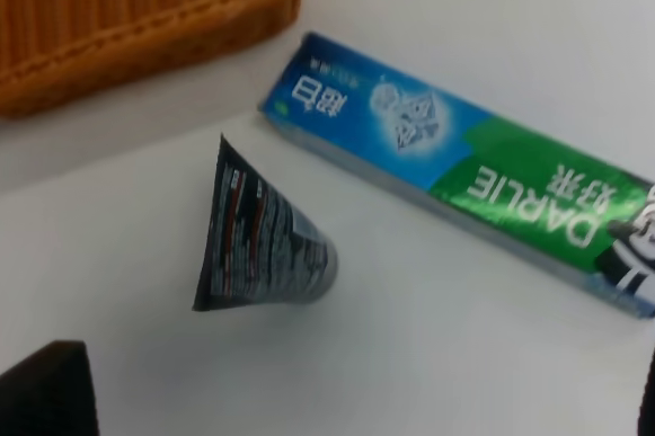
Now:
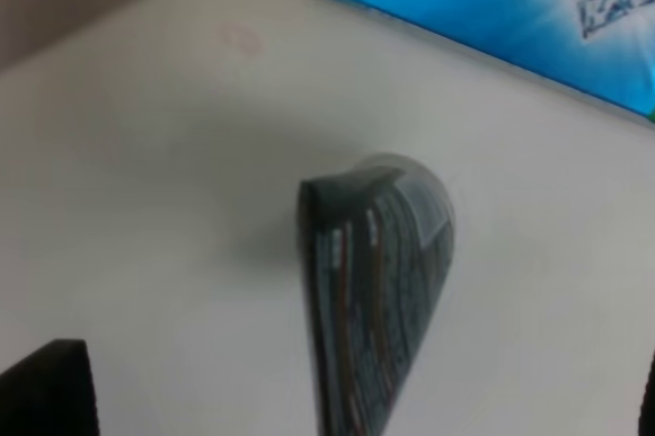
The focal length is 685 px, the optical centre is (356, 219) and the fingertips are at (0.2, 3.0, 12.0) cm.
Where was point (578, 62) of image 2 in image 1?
[395, 161]
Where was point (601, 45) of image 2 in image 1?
[407, 154]
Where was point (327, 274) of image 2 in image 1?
[228, 187]
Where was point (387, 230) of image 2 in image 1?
[269, 198]
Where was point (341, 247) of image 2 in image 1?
[238, 180]
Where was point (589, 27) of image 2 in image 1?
[401, 145]
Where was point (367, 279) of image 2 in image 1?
[251, 211]
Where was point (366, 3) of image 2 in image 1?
[296, 126]
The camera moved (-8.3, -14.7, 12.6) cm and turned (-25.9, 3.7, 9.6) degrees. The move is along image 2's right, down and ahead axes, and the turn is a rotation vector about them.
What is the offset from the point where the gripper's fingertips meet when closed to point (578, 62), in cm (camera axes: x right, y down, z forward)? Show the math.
Same point in image 1: (395, 161)
Lens distortion: small
With the camera's turn undone = (395, 161) rotated by (25.9, -3.7, -9.6) degrees = (312, -190)
Parallax in x = 312 - 578 = -266 px
Pixels from centre = 312 - 356 = -44 px
Depth = (focal length × move right - pixels from centre × move ahead) / parallax = (685 × (-8.3) - (-44) × 12.6) / (-266) = (-5685.5 - (-554.4)) / (-266) = -5131.1 / (-266) = 19.3 cm
Right of the camera = (x - centre x) × depth / focal length = (578 - 356) × 19.3 / 685 = 6.3 cm
Down from the camera = (y - centre y) × depth / focal length = (62 - 219) × 19.3 / 685 = -4.4 cm
Offset = (right, down, depth) - fingertips = (6.3, -4.4, 19.3) - (0.2, 3.0, 12.0) = (6.1, -7.4, 7.3) cm
Between the fingers? no
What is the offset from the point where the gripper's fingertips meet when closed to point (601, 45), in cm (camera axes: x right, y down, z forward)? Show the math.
Same point in image 1: (407, 154)
Lens distortion: small
With the camera's turn undone = (407, 154) rotated by (25.9, -3.7, -9.6) degrees = (324, -201)
Parallax in x = 324 - 601 = -277 px
Pixels from centre = 324 - 356 = -32 px
Depth = (focal length × move right - pixels from centre × move ahead) / parallax = (685 × (-8.3) - (-32) × 12.6) / (-277) = (-5685.5 - (-403.2)) / (-277) = -5282.3 / (-277) = 19.1 cm
Right of the camera = (x - centre x) × depth / focal length = (601 - 356) × 19.1 / 685 = 6.8 cm
Down from the camera = (y - centre y) × depth / focal length = (45 - 219) × 19.1 / 685 = -4.9 cm
Offset = (right, down, depth) - fingertips = (6.8, -4.9, 19.1) - (0.2, 3.0, 12.0) = (6.6, -7.9, 7.1) cm
Between the fingers? no
